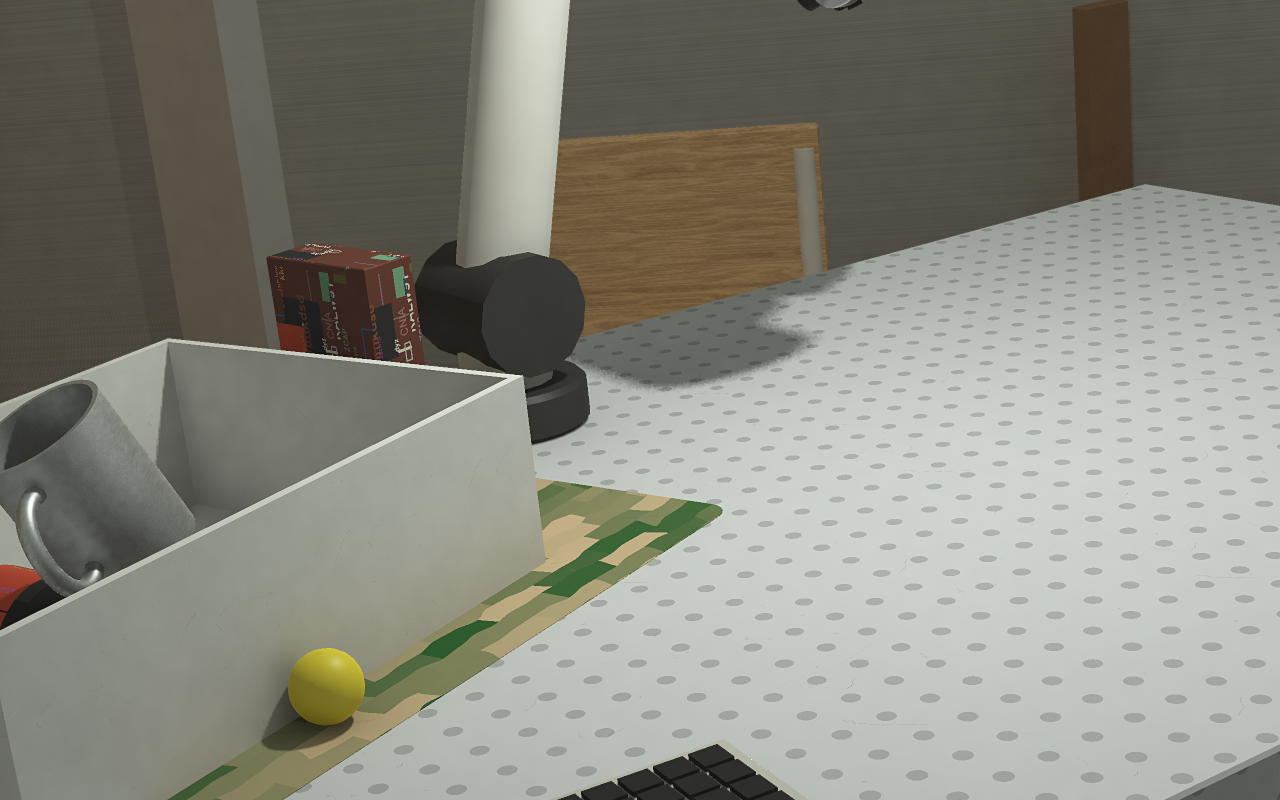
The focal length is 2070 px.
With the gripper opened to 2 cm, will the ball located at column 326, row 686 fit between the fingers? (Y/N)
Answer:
N.
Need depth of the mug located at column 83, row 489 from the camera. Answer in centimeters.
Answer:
102.3 cm from the camera.
